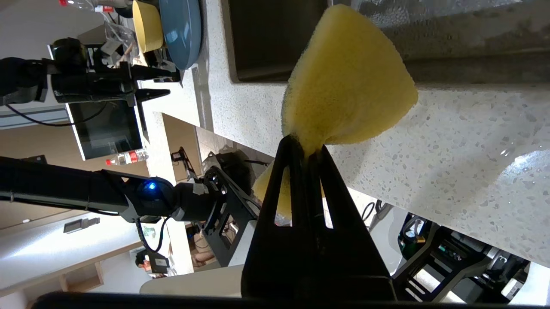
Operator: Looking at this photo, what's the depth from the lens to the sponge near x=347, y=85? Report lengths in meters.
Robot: Its depth is about 0.11 m.
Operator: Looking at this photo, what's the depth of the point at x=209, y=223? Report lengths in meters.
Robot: Its depth is about 0.62 m.
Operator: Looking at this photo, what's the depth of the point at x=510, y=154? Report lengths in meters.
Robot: Its depth is about 0.16 m.
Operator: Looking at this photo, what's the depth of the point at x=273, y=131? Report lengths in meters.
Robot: Its depth is about 0.37 m.
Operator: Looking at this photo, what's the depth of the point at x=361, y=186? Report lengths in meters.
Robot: Its depth is about 0.26 m.
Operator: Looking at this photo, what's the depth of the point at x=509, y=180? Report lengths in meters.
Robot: Its depth is about 0.16 m.
